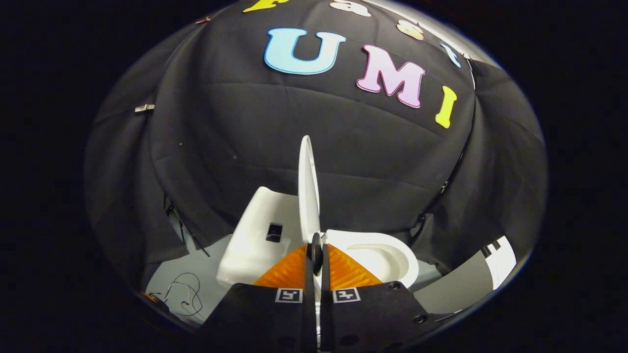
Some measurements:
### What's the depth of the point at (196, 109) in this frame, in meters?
Estimated at 0.464 m.

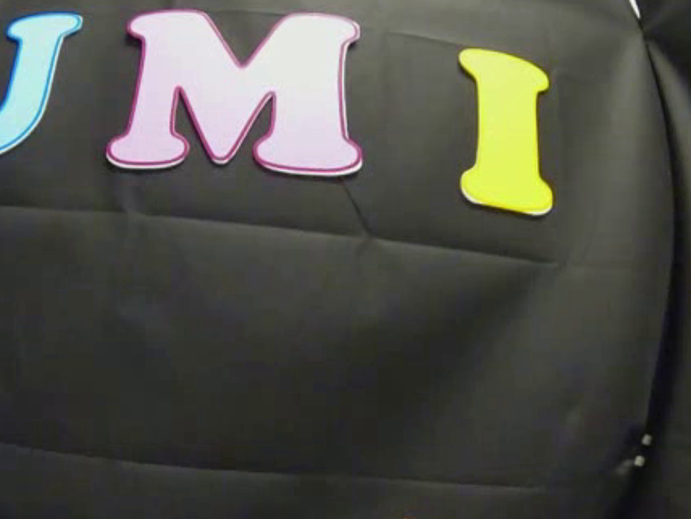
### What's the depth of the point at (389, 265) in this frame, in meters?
Estimated at 0.734 m.

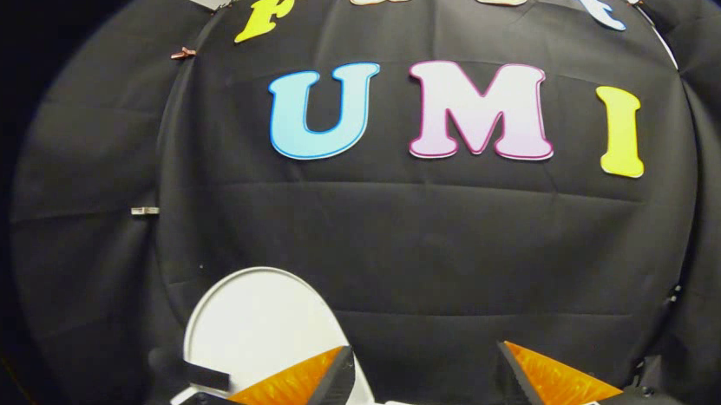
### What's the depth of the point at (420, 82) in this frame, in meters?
Estimated at 0.687 m.

